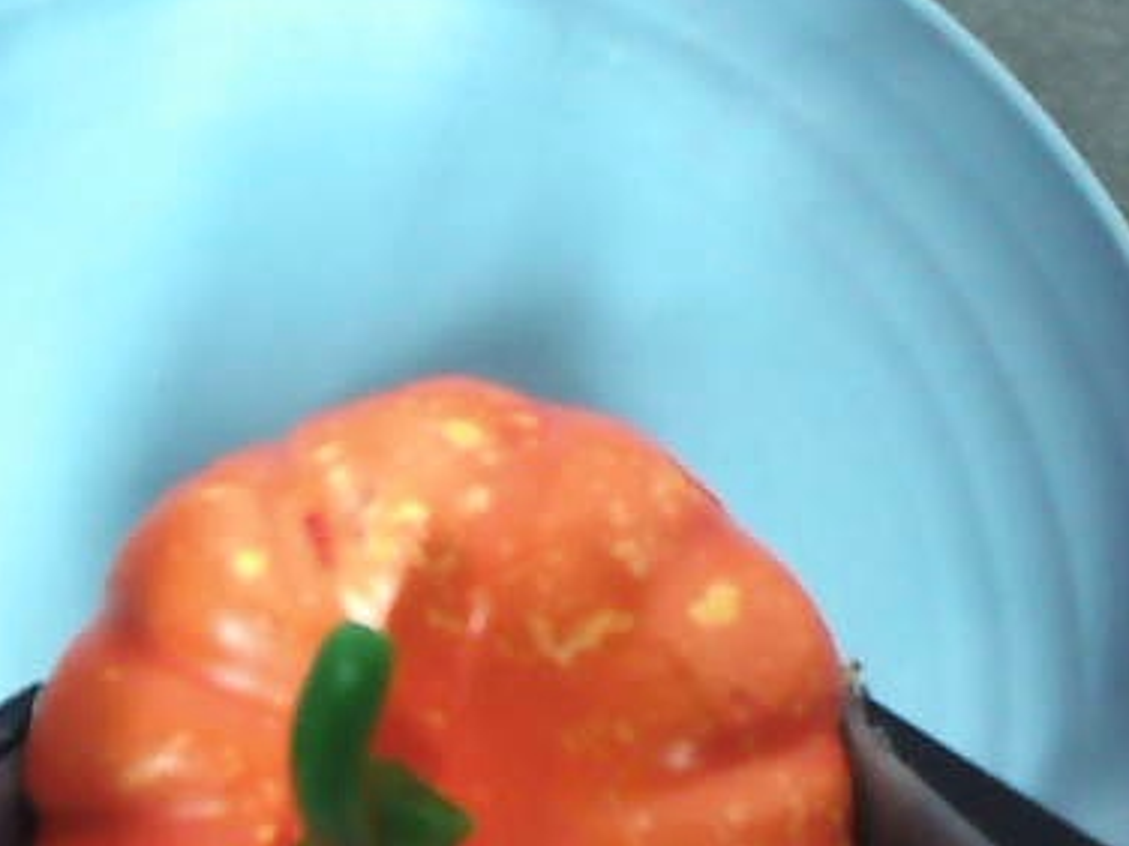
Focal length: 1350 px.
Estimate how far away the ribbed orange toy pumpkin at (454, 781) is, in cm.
11.2
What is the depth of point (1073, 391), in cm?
16.1
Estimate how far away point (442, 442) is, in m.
0.116
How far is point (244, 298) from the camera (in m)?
0.165
